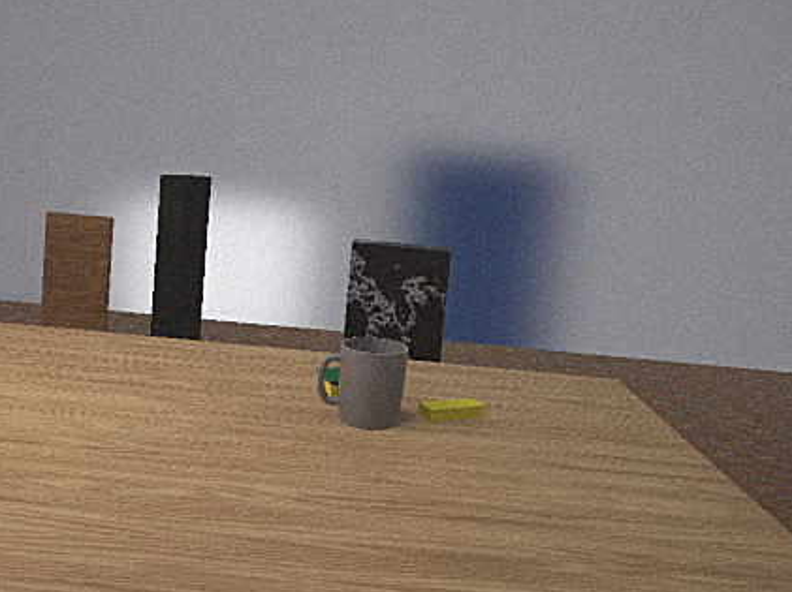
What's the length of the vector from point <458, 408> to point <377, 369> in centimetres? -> 15.2
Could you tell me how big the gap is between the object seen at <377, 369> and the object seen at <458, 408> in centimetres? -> 3.8
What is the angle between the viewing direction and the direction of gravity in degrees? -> 80
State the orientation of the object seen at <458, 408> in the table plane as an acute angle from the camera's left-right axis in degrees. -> 28
